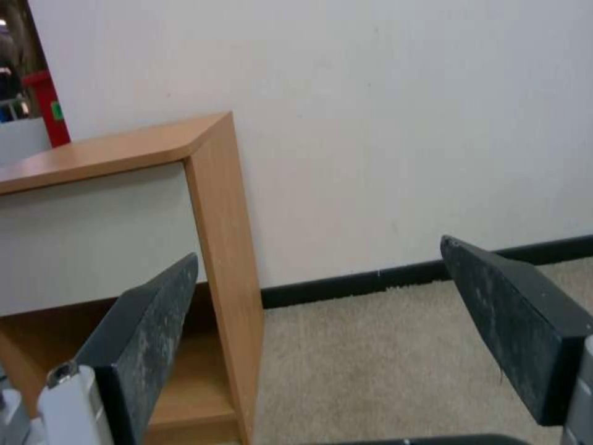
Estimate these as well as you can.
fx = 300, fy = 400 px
The camera's distance to the surface at column 437, row 42 is greater than its distance to the surface at column 131, row 326 by 64.4 cm.
Measured from the camera, the surface at column 537, row 43 is 73.4 cm away.
The segment joining the surface at column 131, row 326 and the surface at column 77, row 282 has a length of 50.8 cm.
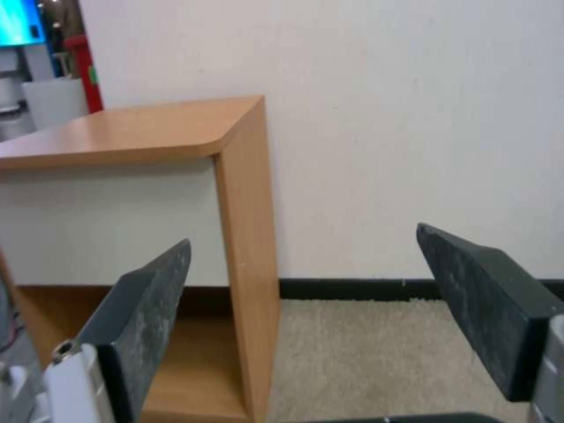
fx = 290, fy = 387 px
The camera's distance to the surface at column 224, row 174 is greater than its distance to the surface at column 120, row 354 by 29.1 cm.
Measured from the camera, the surface at column 74, row 326 is 57.2 cm away.
The segment joining the surface at column 353, row 101 and the surface at column 74, row 326 has a length of 69.4 cm.
